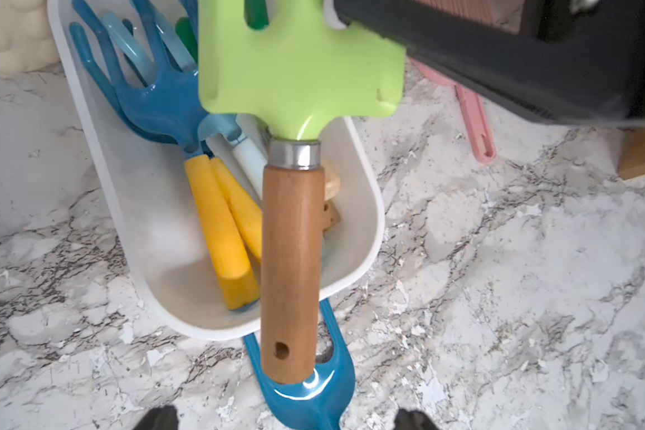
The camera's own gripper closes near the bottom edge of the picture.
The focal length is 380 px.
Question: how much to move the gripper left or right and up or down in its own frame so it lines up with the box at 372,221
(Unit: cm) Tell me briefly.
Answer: You'd move 6.2 centimetres right and 3.1 centimetres down.

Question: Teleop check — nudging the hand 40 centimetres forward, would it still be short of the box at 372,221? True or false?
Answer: false

